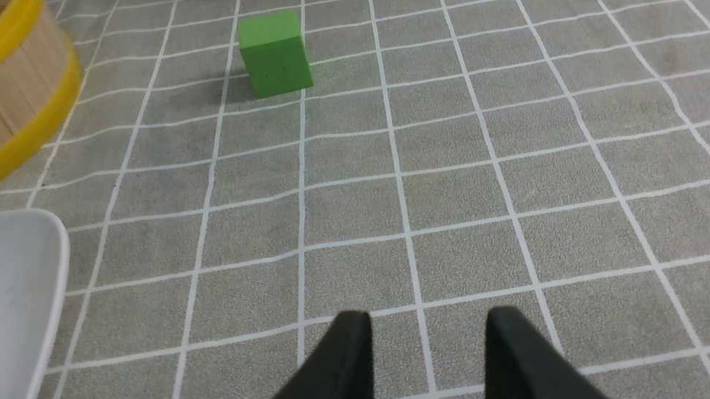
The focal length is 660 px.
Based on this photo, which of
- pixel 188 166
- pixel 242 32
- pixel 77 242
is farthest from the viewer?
pixel 242 32

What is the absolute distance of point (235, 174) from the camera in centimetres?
34.7

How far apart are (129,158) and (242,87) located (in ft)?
0.262

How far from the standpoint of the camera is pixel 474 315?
25.8cm

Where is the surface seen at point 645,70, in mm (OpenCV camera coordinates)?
(159, -71, 350)

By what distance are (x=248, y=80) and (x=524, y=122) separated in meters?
0.175

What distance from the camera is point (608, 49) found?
37.1cm

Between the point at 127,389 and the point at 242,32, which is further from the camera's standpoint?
the point at 242,32

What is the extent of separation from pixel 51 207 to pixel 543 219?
0.813ft

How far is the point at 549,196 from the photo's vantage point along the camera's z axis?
0.295m

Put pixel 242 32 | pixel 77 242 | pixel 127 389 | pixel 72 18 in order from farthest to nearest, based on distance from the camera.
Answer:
pixel 72 18, pixel 242 32, pixel 77 242, pixel 127 389

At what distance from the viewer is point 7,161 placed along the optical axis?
14.90 inches

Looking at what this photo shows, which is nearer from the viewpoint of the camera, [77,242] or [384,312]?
[384,312]

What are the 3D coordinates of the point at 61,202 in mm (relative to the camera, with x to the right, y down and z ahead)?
(-152, 1, 354)

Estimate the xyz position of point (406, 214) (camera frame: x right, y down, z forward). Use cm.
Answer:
(2.4, 0.7, 30.4)

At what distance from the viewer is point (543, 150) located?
0.318m

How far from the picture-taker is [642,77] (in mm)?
347

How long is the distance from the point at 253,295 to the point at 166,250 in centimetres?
5.5

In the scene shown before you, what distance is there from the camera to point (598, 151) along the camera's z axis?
31.1cm

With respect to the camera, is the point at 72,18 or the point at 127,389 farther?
the point at 72,18

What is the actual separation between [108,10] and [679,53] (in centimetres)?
40.7

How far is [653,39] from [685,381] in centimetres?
22.3

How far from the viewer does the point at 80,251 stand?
1.063 ft
